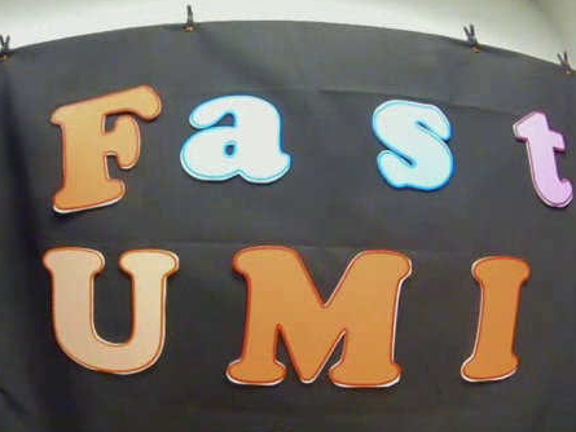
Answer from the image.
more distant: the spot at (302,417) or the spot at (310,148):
The spot at (310,148)
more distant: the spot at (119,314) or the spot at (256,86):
The spot at (256,86)
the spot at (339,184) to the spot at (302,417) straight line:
55.9 cm
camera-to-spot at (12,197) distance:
87.4 cm
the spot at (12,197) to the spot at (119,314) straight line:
45.9 cm
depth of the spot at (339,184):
88.9 cm
